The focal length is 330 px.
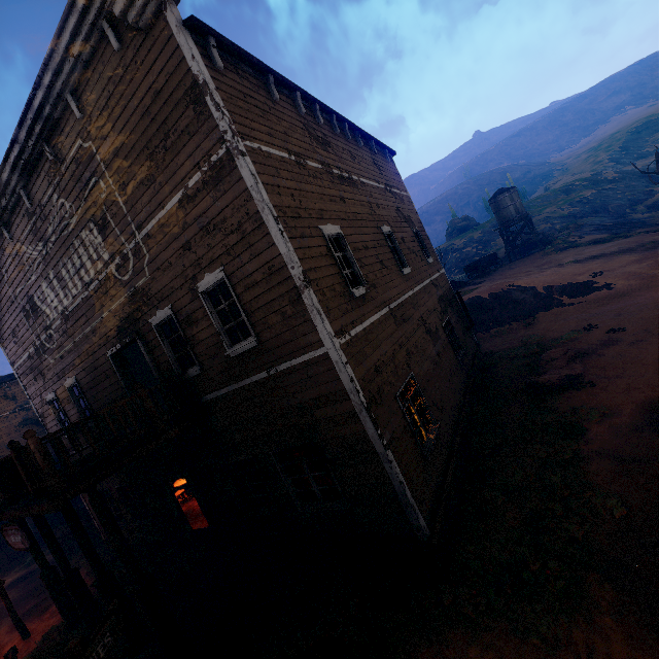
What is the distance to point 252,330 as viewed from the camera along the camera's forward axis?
21.8 ft

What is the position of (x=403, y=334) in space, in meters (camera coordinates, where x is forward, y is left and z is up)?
(8.78, -1.96, -0.12)

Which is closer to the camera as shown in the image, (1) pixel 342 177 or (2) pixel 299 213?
(2) pixel 299 213

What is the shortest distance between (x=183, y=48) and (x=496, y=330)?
19.7 m

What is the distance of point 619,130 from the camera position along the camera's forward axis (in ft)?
202

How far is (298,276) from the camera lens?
5.84 metres

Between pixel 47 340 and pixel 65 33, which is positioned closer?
pixel 65 33

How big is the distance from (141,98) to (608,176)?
56.5m

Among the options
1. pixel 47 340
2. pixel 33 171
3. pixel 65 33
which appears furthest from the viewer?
pixel 47 340

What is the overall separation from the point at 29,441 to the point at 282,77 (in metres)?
9.02

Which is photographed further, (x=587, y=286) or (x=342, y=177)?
(x=587, y=286)

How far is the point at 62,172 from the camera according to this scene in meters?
8.23

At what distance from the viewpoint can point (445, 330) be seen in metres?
12.7

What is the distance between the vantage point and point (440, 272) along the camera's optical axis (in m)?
15.3

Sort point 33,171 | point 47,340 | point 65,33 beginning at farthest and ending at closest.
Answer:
1. point 47,340
2. point 33,171
3. point 65,33

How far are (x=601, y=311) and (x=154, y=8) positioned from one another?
1944cm

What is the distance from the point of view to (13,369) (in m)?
13.0

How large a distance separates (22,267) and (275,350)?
9.87m

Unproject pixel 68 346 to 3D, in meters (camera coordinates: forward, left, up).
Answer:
(10.48, 8.30, -0.54)

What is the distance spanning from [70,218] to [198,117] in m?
5.19

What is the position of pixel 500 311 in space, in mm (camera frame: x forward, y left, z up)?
(20641, -10740, 1129)

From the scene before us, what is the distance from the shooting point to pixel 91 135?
739 centimetres

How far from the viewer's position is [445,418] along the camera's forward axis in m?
9.09
